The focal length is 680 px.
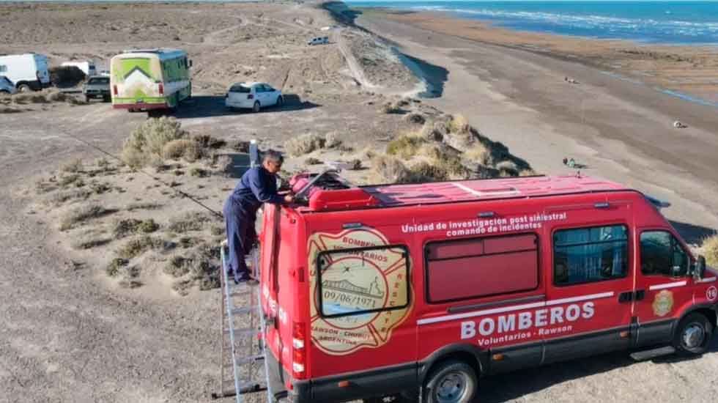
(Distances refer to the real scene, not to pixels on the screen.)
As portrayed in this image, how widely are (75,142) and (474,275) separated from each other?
22163 mm

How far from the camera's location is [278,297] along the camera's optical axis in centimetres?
752

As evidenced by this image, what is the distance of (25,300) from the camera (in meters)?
11.3

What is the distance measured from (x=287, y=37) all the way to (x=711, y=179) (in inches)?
2189

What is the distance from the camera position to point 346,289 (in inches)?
285

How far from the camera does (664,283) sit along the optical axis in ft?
29.4

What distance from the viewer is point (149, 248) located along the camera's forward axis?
43.3 ft

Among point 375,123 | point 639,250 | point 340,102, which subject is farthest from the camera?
point 340,102

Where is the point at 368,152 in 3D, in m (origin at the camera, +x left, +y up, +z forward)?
(-0.30, 1.61, 22.50)

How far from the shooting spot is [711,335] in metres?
9.73

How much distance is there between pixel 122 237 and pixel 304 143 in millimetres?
10808

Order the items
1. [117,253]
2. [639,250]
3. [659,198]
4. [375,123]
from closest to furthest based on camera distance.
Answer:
[639,250], [117,253], [659,198], [375,123]

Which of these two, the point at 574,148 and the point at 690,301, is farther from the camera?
the point at 574,148

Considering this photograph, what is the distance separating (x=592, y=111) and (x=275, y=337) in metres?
38.5

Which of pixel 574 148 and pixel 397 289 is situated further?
pixel 574 148

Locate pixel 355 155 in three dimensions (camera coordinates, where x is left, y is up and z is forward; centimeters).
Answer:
(11, 154, 2283)

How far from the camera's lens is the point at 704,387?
8.64 meters

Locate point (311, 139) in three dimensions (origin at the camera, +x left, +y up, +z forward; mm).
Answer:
(1726, 2226, 24469)

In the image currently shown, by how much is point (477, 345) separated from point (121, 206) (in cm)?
1099

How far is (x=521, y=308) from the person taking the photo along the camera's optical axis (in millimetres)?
8109

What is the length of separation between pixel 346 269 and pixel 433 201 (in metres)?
1.37

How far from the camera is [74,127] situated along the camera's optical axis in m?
30.2
